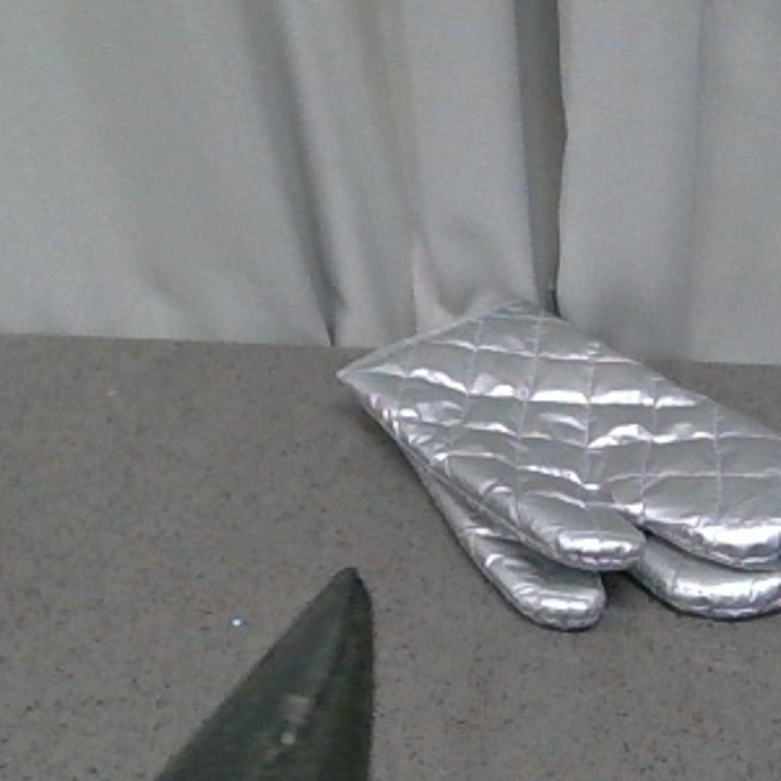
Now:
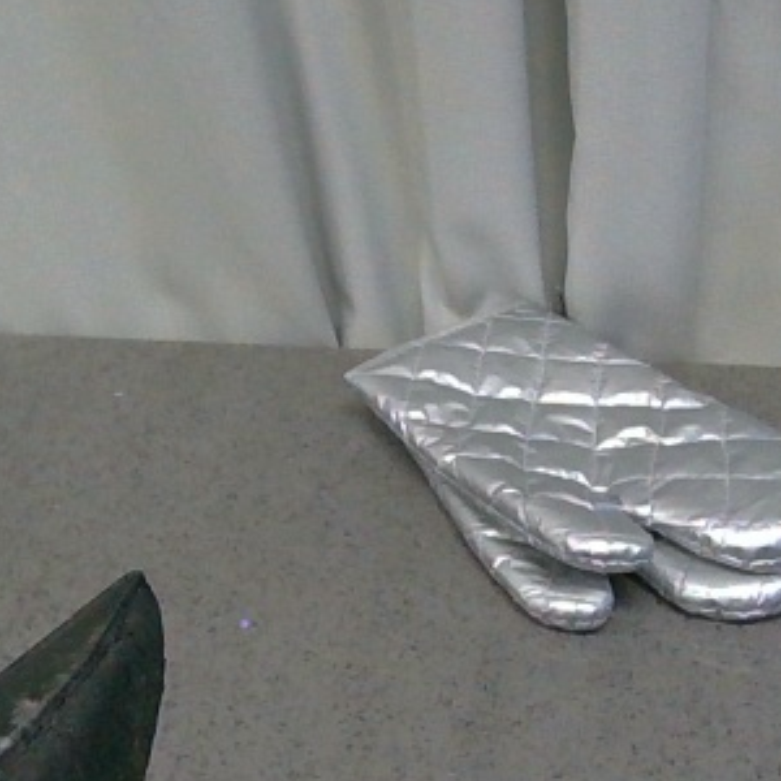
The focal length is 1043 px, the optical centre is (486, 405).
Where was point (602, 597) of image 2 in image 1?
[594, 595]
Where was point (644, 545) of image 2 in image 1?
[636, 543]
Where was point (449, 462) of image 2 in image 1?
[441, 460]
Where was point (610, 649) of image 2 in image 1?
[602, 647]
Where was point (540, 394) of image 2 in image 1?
[532, 392]
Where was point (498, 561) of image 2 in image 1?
[490, 559]
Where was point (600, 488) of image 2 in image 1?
[592, 486]
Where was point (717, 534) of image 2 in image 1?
[708, 532]
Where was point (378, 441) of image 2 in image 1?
[370, 439]
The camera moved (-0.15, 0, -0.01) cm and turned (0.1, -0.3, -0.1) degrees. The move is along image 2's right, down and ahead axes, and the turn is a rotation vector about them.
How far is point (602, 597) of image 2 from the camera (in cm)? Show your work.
Same point in image 1: (594, 595)
Lens distortion: small
Corrected for the turn = (594, 595) rotated by (-0.1, 0.3, 0.1) degrees = (599, 597)
Parallax in x = 599 - 602 = -3 px, too small to triangulate
Depth by eye ≈ 48.4 cm
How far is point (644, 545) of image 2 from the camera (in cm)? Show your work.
Same point in image 1: (636, 543)
Lens distortion: small
Corrected for the turn = (636, 543) rotated by (-0.1, 0.3, 0.1) degrees = (641, 545)
Parallax in x = 641 - 644 = -3 px, too small to triangulate
Depth by eye ≈ 46.8 cm
